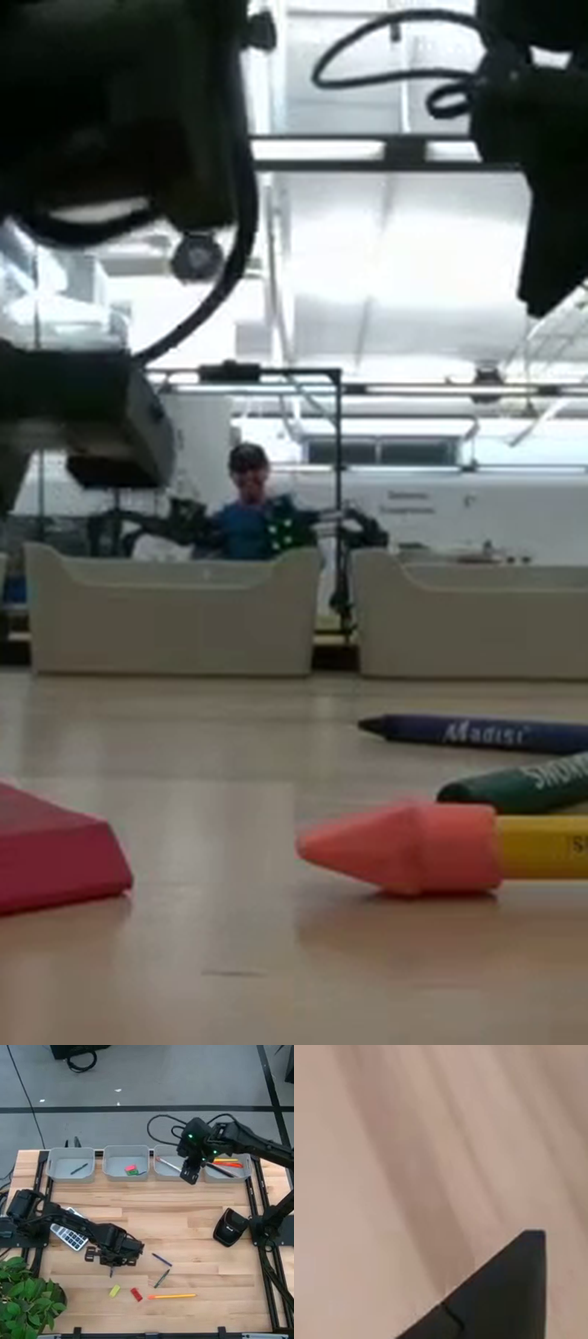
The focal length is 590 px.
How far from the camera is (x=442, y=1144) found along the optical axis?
0.339 meters

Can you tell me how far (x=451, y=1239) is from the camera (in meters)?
0.336

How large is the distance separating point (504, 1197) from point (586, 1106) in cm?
6.9

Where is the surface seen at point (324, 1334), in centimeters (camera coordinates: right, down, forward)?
(-6.1, 7.8, 35.0)

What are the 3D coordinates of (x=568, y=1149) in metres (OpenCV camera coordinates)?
(0.071, -0.023, 0.323)

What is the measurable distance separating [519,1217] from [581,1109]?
0.069 m

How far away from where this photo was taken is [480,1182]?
334 millimetres

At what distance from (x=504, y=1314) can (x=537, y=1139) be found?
0.862ft

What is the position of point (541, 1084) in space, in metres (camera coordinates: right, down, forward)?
(0.057, -0.061, 0.328)

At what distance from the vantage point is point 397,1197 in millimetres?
344

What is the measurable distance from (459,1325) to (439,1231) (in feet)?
0.879

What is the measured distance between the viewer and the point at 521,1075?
1.085ft

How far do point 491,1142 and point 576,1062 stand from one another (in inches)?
2.59

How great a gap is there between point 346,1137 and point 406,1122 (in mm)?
35

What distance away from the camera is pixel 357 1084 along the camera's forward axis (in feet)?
1.154

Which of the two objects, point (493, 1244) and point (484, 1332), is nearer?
point (484, 1332)

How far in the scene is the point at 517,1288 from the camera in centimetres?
8.0

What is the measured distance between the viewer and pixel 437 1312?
0.074m

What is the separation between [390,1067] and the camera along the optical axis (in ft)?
1.142
